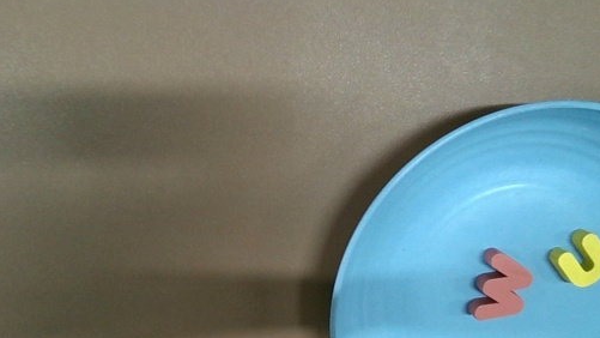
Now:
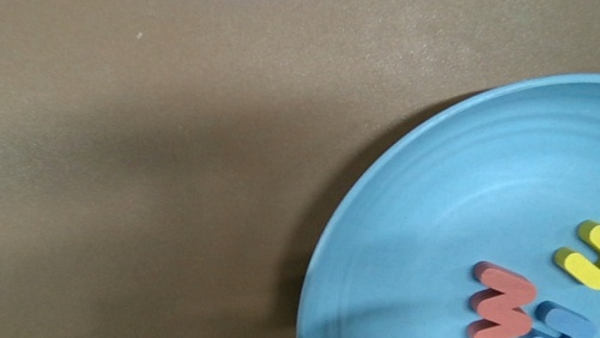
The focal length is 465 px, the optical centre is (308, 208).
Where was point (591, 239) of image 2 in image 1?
[582, 244]
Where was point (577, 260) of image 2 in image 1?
[568, 259]
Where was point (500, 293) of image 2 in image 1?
[503, 275]
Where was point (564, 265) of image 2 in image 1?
[557, 262]
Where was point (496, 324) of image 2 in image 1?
[495, 301]
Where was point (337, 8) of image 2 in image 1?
[414, 14]
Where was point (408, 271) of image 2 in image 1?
[431, 246]
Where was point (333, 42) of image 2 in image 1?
[406, 41]
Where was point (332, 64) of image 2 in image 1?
[401, 59]
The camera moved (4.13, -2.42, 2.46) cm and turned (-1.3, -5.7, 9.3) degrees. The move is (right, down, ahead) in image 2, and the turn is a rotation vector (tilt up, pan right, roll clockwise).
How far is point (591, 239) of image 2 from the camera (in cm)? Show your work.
Same point in image 1: (582, 244)
Lens distortion: small
With the camera's turn undone = (582, 244) rotated by (1.3, 5.7, -9.3) degrees = (650, 184)
Parallax in x = 650 - 591 = 59 px
Pixels from centre = 650 - 308 = 342 px
Depth = (focal length * move right - pixels from centre * move ahead) / parallax = (465 * 4.13 - 342 * 2.46) / 59 = (1920.45 - 841.32) / 59 = 1079.13 / 59 = 18.3 cm
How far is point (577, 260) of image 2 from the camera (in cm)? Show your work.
Same point in image 1: (568, 259)
Lens distortion: small
With the camera's turn undone = (568, 259) rotated by (1.3, 5.7, -9.3) degrees = (636, 202)
Parallax in x = 636 - 577 = 59 px
Pixels from centre = 636 - 308 = 328 px
Depth = (focal length * move right - pixels from centre * move ahead) / parallax = (465 * 4.13 - 328 * 2.46) / 59 = (1920.45 - 806.88) / 59 = 1113.57 / 59 = 18.9 cm
